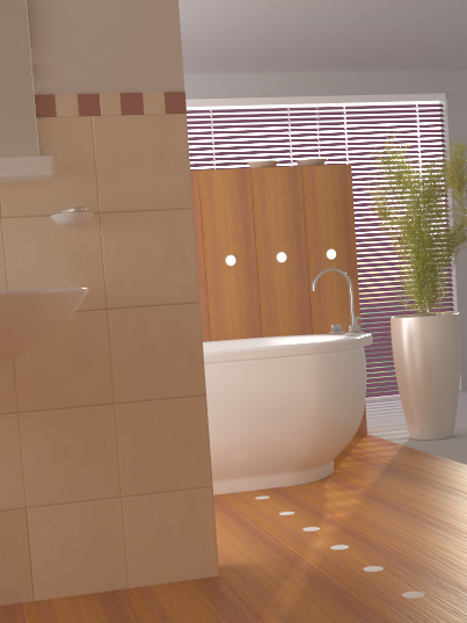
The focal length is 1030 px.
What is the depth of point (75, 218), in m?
2.785
